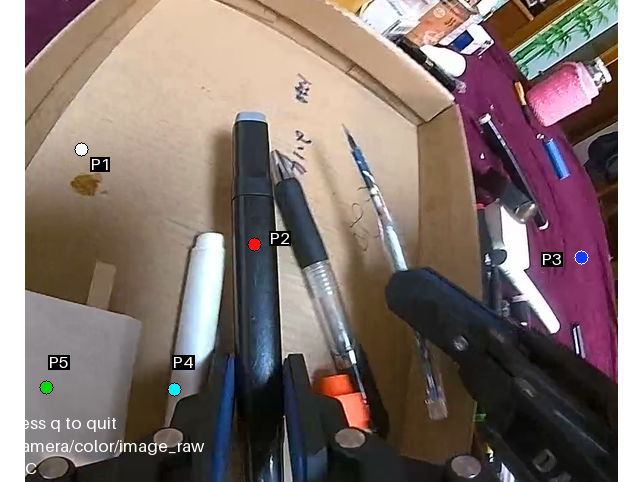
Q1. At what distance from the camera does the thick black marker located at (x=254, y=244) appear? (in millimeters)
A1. 124 millimetres

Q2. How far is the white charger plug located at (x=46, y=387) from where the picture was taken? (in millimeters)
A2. 71 millimetres

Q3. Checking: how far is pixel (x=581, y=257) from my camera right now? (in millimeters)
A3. 505 millimetres

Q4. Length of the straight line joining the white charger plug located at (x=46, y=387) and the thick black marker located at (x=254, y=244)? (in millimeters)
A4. 78 millimetres

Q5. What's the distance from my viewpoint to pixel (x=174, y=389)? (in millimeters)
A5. 108 millimetres

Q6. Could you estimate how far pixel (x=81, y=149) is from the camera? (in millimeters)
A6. 122 millimetres

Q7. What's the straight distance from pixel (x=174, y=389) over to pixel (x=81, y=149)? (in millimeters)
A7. 97 millimetres

